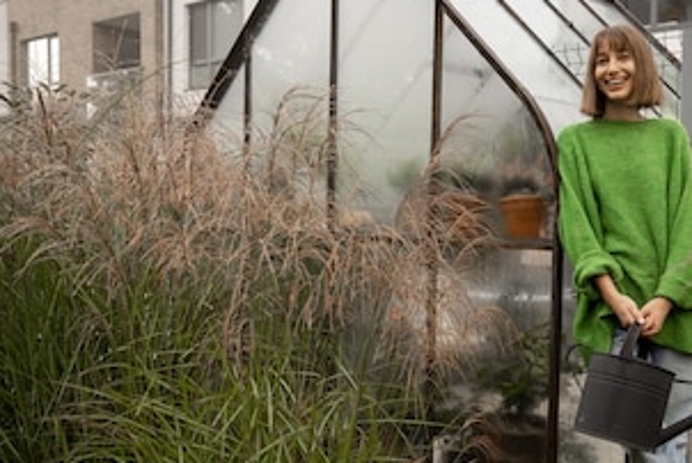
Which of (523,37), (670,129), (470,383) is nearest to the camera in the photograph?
(670,129)

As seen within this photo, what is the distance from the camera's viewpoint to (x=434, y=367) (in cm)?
258

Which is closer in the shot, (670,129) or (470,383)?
(670,129)

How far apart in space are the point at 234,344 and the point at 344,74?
1535 mm

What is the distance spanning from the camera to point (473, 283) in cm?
269

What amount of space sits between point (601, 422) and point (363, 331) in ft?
2.71

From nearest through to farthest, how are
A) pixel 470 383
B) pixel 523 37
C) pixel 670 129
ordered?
pixel 670 129
pixel 470 383
pixel 523 37

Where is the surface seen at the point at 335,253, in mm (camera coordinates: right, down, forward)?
(-21, 57, 2039)

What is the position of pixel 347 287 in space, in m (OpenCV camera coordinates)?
(0.01, 0.16, 2.21)

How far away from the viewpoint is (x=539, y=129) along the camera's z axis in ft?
8.14

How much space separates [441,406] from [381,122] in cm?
114

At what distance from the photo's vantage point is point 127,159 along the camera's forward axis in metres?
2.34

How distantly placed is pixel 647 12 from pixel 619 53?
9.43 meters

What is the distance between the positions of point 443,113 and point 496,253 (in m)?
0.55

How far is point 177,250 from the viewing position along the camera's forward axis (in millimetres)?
2042

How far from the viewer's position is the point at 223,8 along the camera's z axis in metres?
16.7

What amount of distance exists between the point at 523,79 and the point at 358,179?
73cm

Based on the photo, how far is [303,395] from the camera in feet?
6.96

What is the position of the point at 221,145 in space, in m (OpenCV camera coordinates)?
(-0.40, -0.28, 2.69)

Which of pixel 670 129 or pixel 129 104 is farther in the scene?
pixel 129 104

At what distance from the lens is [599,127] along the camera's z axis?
2.22 meters

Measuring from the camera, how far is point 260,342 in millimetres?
2134

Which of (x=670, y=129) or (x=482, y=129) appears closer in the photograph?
(x=670, y=129)
